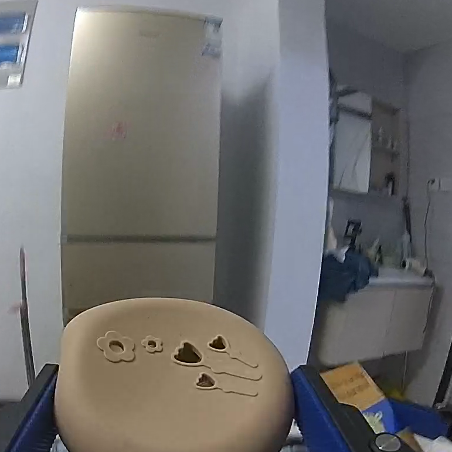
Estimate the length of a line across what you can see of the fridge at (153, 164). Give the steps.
Actual size ≈ 51.7 cm
Edge pixels: (61, 163), (218, 166)
Apparent size = √((218 - 61)² + (166 - 163)²) = 157 px
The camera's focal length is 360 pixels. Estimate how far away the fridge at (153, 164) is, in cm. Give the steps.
Distance = focal length × actual size / apparent size = 360 × 51.7 / 157 = 118.5 cm
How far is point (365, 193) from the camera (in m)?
1.844
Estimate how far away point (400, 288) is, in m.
1.519
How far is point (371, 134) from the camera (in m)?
1.795
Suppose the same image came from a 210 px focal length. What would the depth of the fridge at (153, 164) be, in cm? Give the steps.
Distance = focal length × actual size / apparent size = 210 × 51.7 / 157 = 69.2 cm
